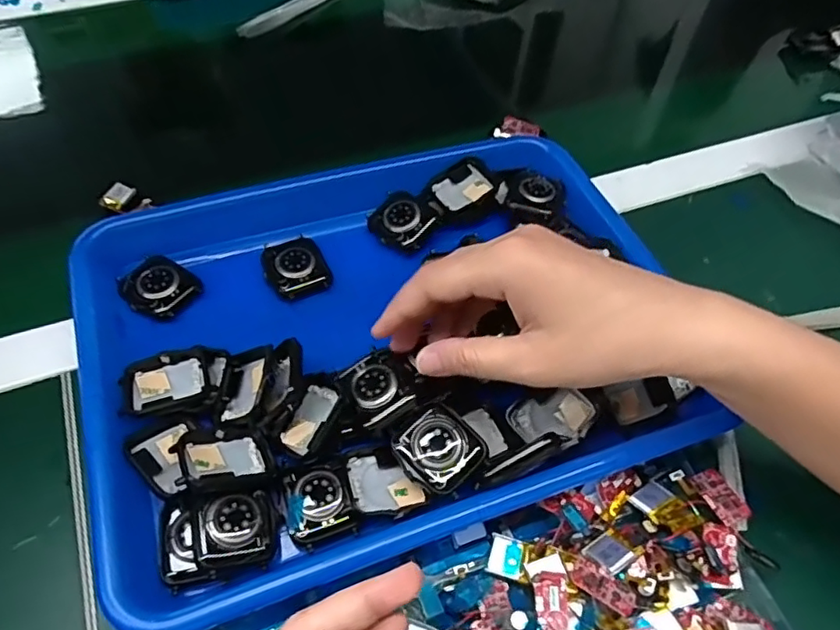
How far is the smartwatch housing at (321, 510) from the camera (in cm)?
28.0
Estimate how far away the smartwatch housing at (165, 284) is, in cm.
34.8
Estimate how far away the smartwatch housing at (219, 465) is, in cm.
28.3
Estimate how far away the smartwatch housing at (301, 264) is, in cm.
36.2
